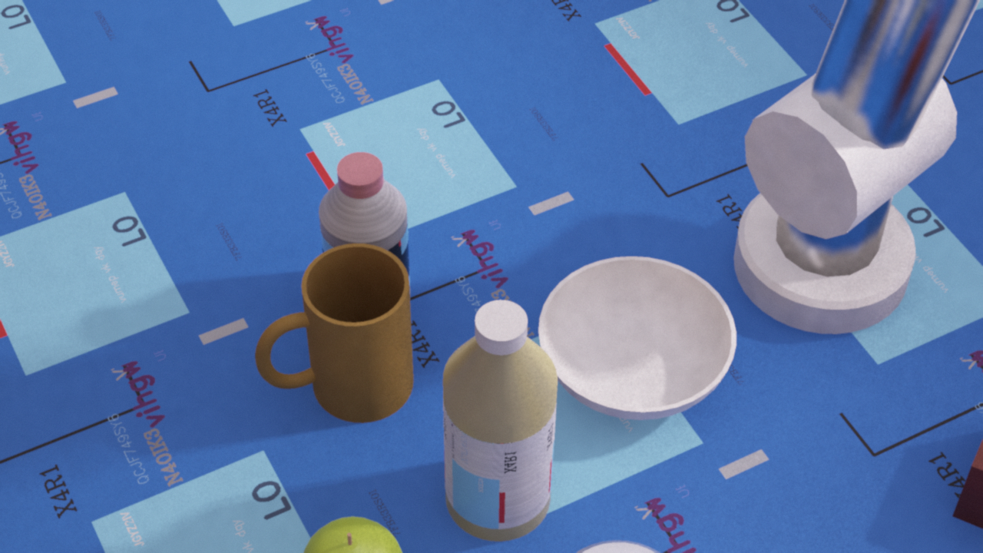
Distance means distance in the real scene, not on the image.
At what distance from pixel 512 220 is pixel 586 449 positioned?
20.8cm

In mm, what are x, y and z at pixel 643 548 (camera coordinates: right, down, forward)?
(93, 167, 1095)

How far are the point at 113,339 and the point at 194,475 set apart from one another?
0.131 meters

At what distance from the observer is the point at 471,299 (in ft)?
4.153

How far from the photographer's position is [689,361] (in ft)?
4.018

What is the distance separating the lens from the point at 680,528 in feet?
3.759

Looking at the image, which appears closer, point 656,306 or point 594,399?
point 594,399

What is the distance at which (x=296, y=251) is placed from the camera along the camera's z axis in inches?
50.93

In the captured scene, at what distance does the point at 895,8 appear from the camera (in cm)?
103.5

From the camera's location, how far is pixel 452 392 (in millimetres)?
1050

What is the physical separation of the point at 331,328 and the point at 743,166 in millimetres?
387

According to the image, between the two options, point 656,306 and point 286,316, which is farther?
point 656,306

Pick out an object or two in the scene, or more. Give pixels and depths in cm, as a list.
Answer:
- bowl [637, 337]: 124.0 cm

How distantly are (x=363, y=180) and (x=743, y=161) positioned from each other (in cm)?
33.7

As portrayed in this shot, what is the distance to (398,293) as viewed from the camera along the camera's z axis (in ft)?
3.849

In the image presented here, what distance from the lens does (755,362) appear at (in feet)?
4.041

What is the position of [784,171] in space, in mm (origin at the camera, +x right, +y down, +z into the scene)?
(192, -69, 1170)

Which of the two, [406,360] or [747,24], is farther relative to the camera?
[747,24]
